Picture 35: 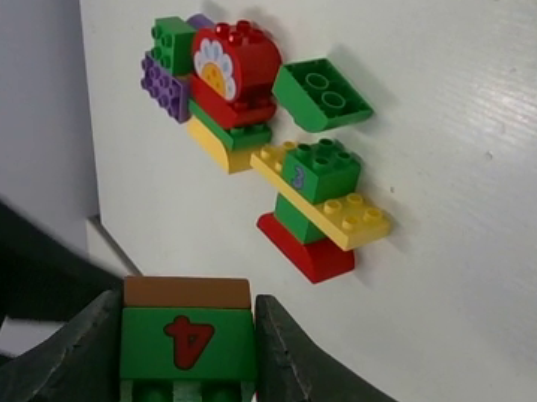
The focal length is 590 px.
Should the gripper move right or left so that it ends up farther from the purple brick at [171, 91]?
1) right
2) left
1
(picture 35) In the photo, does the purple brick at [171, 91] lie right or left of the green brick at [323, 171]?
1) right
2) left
2
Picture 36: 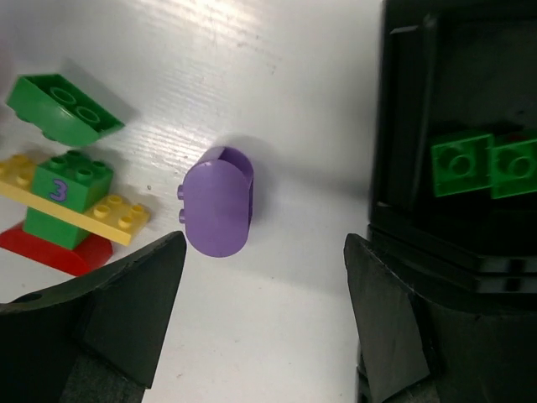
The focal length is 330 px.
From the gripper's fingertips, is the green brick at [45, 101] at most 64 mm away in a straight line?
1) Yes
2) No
2
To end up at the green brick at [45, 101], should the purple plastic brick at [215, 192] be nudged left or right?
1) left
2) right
1
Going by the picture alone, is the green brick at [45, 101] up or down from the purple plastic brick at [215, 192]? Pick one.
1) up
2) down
1
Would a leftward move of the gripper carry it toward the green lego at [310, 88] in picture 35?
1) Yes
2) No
2
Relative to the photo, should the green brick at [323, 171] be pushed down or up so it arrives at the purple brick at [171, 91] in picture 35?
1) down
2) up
2
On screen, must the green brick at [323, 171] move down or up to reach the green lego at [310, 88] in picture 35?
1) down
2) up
2
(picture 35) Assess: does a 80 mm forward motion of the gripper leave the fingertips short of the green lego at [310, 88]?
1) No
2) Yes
2
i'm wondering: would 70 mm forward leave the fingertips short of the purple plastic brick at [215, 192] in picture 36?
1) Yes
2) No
2
